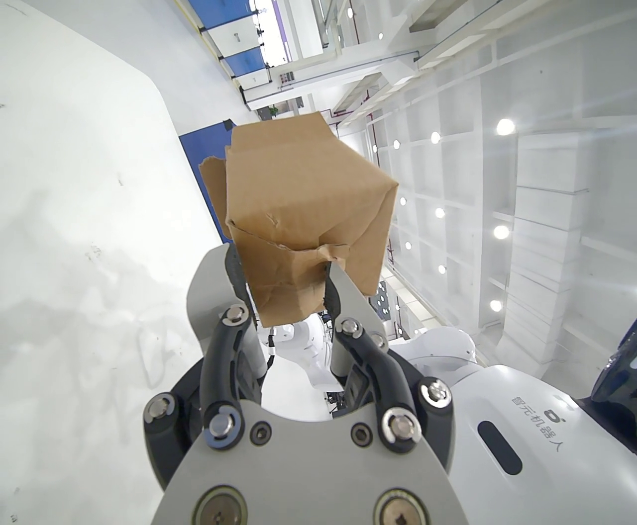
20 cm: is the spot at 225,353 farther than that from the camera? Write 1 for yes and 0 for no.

0

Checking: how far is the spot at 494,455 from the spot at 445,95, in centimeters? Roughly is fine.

559 cm

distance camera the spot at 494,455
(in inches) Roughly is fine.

11 in

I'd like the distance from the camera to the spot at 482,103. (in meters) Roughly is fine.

3.46 m

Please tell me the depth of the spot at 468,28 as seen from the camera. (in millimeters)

2937 mm

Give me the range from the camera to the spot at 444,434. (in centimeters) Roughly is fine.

6 cm

